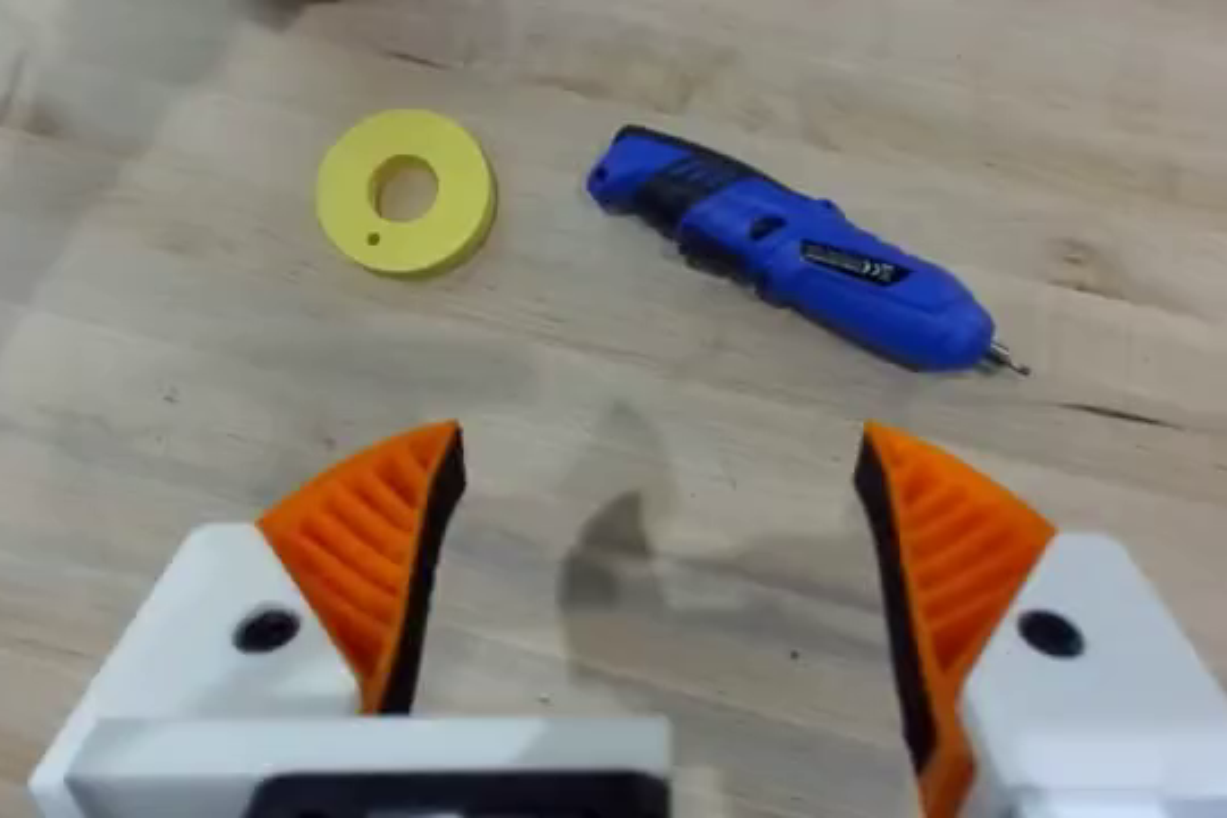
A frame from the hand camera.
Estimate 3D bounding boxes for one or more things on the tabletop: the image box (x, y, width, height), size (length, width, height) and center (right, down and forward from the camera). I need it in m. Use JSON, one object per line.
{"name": "blue electric screwdriver", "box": [586, 125, 443, 250], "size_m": [0.214, 0.050, 0.046], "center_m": [0.090, -0.072, 0.401]}

